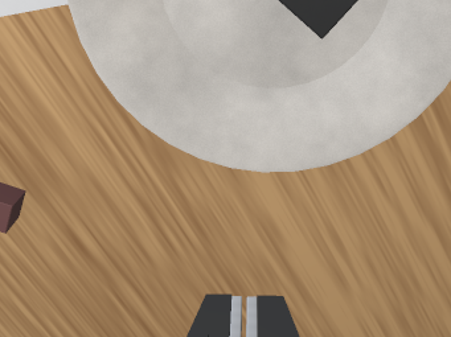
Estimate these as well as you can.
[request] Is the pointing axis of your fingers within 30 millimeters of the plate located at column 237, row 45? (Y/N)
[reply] Y
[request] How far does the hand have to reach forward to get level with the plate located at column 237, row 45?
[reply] 25.5 centimeters
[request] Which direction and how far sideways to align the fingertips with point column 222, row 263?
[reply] left 1.9 centimeters
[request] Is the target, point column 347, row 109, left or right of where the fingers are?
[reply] right
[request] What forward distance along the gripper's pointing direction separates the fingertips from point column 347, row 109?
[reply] 24.5 centimeters
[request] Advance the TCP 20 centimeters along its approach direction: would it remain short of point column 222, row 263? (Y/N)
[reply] Y
